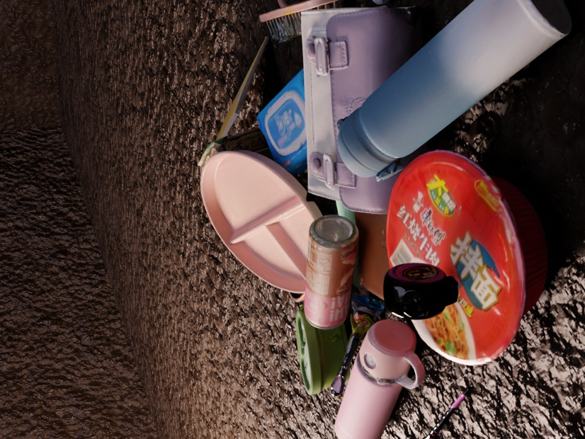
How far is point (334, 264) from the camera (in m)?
0.758
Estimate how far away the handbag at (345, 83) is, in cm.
67.5
